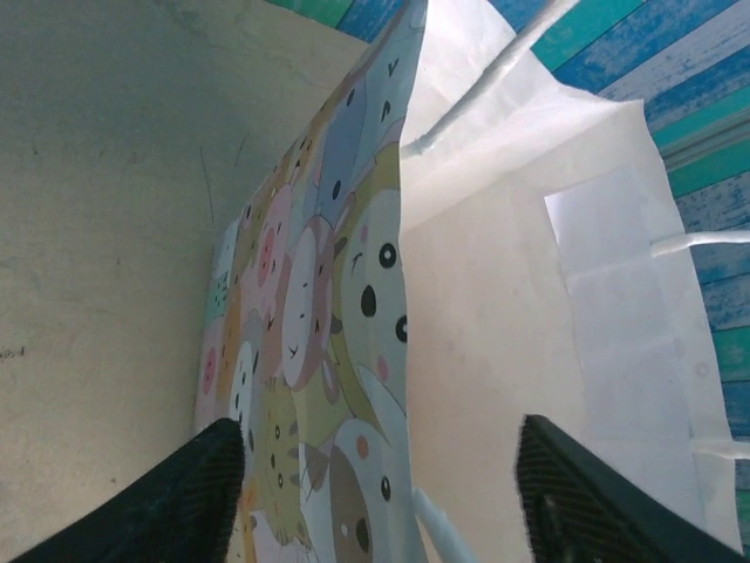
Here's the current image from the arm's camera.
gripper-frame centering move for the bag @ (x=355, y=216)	6 millimeters left, then 35 millimeters up
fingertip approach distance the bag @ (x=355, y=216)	40 millimeters
